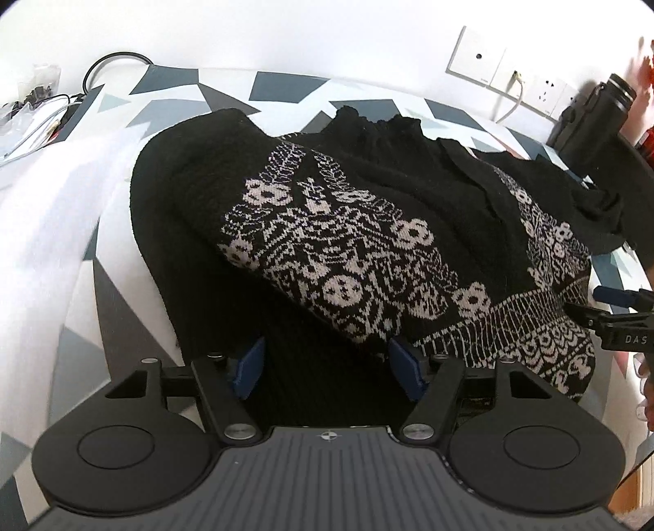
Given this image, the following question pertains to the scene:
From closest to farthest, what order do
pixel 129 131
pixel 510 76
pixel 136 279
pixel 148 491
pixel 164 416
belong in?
1. pixel 148 491
2. pixel 164 416
3. pixel 136 279
4. pixel 129 131
5. pixel 510 76

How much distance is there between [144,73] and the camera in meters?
0.330

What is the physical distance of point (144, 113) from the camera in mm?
285

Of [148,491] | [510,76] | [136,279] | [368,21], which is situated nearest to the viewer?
[148,491]

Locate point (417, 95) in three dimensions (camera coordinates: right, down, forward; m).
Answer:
(0.147, -0.288, 0.422)

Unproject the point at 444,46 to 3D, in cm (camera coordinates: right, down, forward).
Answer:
(17.9, -34.5, 34.6)

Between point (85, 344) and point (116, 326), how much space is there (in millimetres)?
26

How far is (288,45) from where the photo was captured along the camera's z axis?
35.0cm

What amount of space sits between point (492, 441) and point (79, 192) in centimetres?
32.7

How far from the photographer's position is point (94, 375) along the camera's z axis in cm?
13.5

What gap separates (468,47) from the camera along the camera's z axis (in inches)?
13.38

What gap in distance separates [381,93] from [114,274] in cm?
41.2

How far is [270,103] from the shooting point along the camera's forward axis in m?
0.321

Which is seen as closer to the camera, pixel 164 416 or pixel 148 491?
pixel 148 491

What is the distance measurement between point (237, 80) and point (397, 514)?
1.497 feet

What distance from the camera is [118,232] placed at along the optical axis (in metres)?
0.192

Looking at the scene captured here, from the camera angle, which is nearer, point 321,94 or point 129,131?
point 129,131

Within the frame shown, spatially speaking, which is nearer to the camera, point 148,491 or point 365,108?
point 148,491

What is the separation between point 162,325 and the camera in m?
0.164

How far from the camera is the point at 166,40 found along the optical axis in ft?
1.019

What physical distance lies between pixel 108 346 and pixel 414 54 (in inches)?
19.99

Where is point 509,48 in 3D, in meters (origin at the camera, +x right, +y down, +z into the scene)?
(0.295, -0.363, 0.328)

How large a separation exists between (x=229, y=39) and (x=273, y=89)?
122 mm
